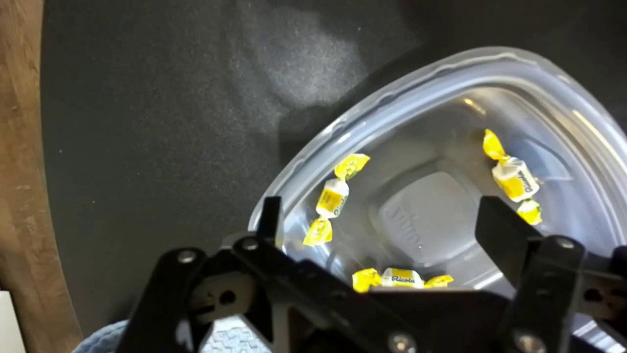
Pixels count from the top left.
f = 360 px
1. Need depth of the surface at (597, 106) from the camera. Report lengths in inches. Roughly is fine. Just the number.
7
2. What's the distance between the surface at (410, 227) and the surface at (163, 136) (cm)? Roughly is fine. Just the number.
16
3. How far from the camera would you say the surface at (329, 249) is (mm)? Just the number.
233
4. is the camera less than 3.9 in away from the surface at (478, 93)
no
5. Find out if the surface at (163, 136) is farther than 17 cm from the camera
yes
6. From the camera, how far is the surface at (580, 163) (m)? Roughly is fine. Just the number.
0.19
